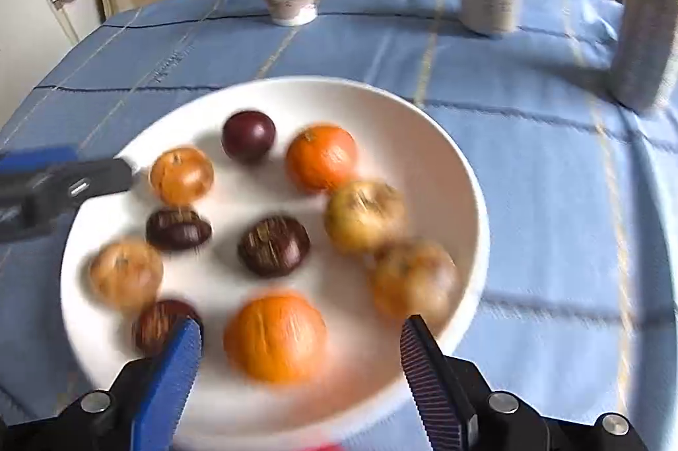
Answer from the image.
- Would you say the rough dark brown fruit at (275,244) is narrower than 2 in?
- yes
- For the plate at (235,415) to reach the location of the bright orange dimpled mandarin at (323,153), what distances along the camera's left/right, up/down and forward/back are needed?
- 1.8 in to the right, 5.2 in up, 2.3 in forward
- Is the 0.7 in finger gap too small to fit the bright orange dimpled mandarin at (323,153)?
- yes
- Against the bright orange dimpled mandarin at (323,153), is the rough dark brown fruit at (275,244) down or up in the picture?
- down
